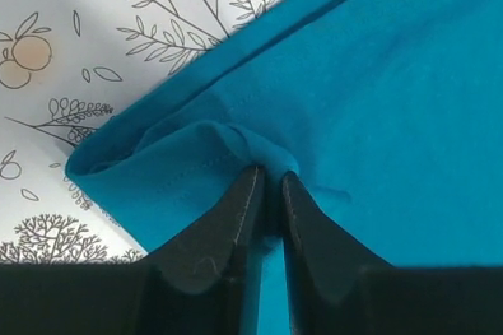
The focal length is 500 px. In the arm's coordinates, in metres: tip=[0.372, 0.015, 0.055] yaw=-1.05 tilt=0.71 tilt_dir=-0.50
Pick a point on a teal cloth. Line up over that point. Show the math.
Teal cloth: at (443, 85)
Where the gripper would land: (234, 149)
Gap right in the picture ≈ 0.130 m
Gap up in the picture ≈ -0.020 m, ignoring height (the point only appears above the landing spot because of the viewpoint)
Picture right, in the arm's axes = (cos(yaw), sin(yaw)) = (cos(-1.05), sin(-1.05)) = (0.498, -0.867)
Picture up, in the arm's axes = (-sin(yaw), cos(yaw)) = (0.867, 0.498)
Move = gap right × picture right + gap up × picture up = 0.130 × (0.498, -0.867) + (-0.020) × (0.867, 0.498) = (0.047, -0.123) m
Goal = tip + move = (0.372, 0.015) + (0.047, -0.123) = (0.419, -0.108) m
Length of the move = √(0.047² + (-0.123)²) = 0.132 m
Lined up already (within 0.02 m)? 0.132 ≥ 0.02, so no
